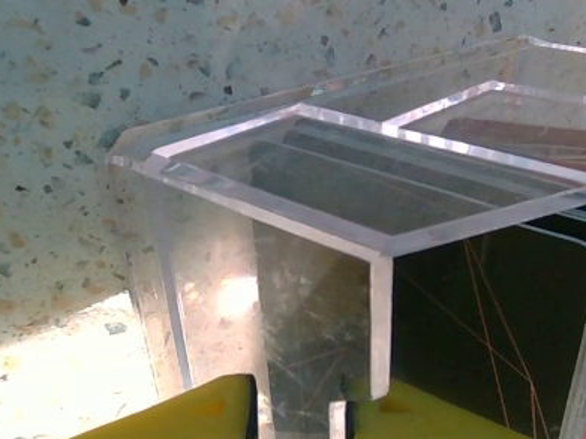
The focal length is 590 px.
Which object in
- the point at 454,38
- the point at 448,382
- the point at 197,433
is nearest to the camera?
the point at 197,433

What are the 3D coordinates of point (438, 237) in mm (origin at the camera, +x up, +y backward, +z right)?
(-2, -67, 17)

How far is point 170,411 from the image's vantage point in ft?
0.253

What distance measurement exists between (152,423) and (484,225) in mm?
48

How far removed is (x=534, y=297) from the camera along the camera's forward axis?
76mm

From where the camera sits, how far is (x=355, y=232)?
0.068 meters

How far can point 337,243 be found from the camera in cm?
6.8

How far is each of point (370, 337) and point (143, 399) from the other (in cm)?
6.1

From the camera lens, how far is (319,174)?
82mm

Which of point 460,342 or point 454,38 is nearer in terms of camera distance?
point 460,342

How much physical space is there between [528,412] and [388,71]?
6.5 centimetres

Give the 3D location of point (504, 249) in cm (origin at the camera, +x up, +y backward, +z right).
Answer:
(-0.4, -7.7, 2.8)

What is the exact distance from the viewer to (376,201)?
75mm

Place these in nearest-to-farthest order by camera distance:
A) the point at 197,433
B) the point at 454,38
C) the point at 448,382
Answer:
the point at 197,433 < the point at 448,382 < the point at 454,38

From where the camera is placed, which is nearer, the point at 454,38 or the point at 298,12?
the point at 298,12

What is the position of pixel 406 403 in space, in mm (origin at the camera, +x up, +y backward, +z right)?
(-24, -79, 15)

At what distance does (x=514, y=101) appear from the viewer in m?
0.108

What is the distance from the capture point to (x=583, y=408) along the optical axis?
0.263 feet

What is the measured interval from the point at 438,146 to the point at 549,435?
4.4 cm

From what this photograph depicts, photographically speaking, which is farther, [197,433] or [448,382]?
[448,382]

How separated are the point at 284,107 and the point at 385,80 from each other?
22mm

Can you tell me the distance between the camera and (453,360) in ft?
0.296
